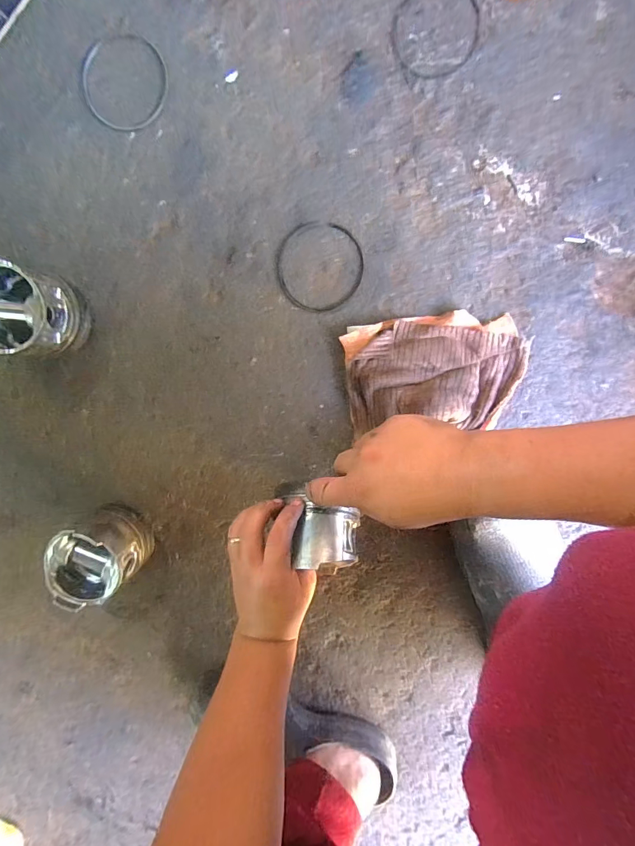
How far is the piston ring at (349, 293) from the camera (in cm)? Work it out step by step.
Endpoints: (315, 220), (315, 314)
Actual span ≈ 10.6 cm
Span in the image = 314 - 220 = 94 px
Focal length ≈ 390 px
Depth = focal length * actual span / span in the image = 390 * 10.6 / 94 = 44.0 cm
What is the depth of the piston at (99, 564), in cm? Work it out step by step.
Endpoints: (45, 586), (152, 527)
Actual span ≈ 14.8 cm
Span in the image = sqrt((152 - 45)^2 + (586 - 527)^2) = 122 px
Depth = focal length * actual span / span in the image = 390 * 14.8 / 122 = 47.3 cm
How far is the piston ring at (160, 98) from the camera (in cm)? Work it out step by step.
Endpoints: (124, 33), (124, 134)
Actual span ≈ 11.2 cm
Span in the image = 134 - 33 = 101 px
Depth = focal length * actual span / span in the image = 390 * 11.2 / 101 = 43.2 cm
